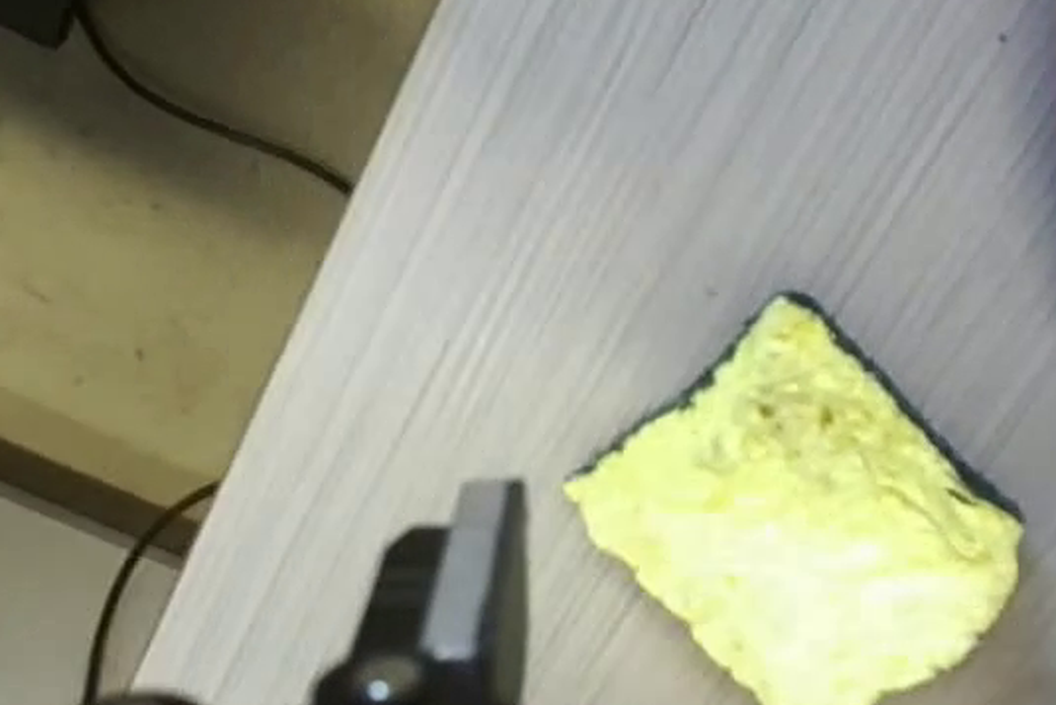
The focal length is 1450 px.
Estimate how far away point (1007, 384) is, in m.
0.247
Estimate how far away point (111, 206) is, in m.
1.211
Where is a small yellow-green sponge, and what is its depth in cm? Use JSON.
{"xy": [804, 530], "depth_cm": 23.7}
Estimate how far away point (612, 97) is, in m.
0.226
